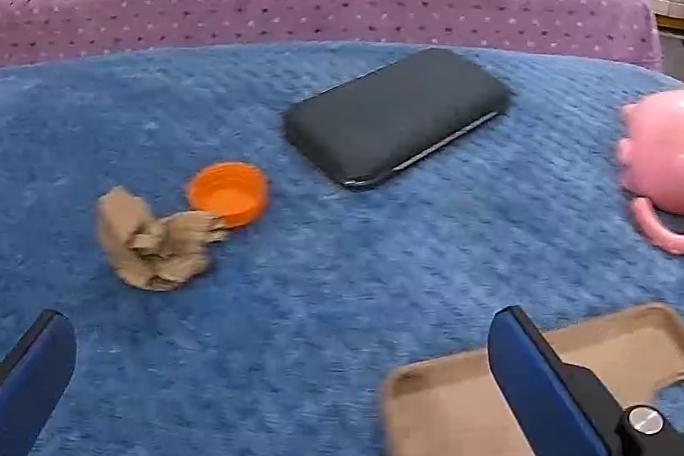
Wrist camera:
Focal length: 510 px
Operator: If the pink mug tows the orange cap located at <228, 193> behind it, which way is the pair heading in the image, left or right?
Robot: right
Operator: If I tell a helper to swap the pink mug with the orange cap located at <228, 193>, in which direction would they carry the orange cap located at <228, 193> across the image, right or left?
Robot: right
